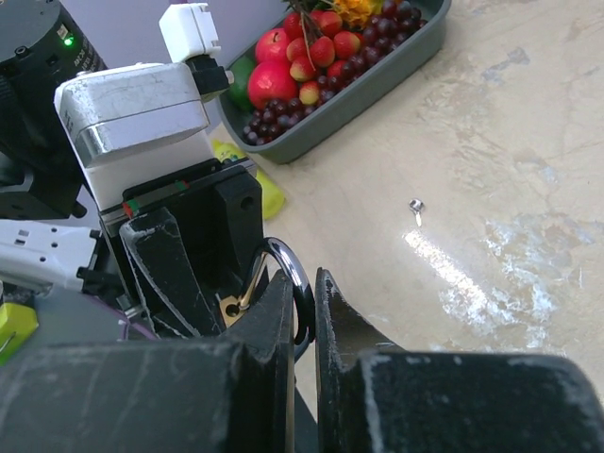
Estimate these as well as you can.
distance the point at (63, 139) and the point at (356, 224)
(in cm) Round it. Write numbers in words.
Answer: Thirty-two centimetres.
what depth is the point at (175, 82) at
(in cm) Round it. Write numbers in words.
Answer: Twelve centimetres.
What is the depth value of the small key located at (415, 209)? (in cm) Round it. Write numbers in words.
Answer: Forty-three centimetres.
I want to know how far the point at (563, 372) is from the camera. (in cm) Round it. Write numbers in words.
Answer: Three centimetres.
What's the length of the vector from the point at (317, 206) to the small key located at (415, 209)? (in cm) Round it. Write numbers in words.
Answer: Thirteen centimetres.
